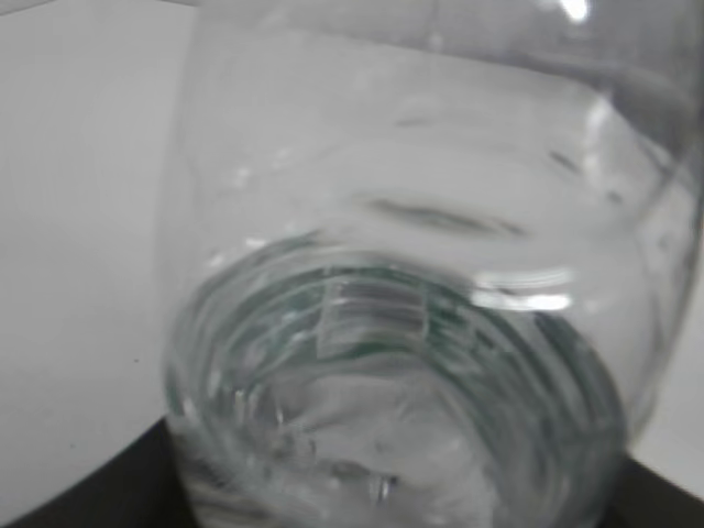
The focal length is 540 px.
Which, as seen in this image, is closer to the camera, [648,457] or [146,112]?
[648,457]

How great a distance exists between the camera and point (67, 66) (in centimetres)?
39.5

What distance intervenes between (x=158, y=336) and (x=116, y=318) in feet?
0.061

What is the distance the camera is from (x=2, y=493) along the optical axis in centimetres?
13.6

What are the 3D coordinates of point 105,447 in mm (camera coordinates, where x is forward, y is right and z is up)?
(153, -69, -56)

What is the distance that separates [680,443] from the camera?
0.634ft

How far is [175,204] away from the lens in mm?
270

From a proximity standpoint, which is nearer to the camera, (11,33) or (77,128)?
(77,128)

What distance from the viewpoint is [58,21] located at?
48.4 cm

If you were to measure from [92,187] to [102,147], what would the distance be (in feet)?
0.152

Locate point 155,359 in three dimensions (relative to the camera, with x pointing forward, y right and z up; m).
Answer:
(0.184, -0.066, -0.038)

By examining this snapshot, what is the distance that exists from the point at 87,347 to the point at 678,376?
0.227 meters

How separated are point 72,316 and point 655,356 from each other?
230mm

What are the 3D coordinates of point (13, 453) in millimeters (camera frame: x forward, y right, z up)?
(146, -91, -56)

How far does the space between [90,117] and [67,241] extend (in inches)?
5.36

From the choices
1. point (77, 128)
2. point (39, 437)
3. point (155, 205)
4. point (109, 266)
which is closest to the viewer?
point (39, 437)

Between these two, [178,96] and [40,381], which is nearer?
[40,381]

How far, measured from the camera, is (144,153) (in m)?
0.308

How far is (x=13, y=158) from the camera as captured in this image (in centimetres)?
27.5

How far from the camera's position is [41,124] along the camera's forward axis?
0.312 metres

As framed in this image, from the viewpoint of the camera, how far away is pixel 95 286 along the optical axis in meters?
0.209

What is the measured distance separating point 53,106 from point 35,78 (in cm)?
4.9

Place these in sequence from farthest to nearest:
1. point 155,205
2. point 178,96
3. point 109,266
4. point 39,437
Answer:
1. point 178,96
2. point 155,205
3. point 109,266
4. point 39,437
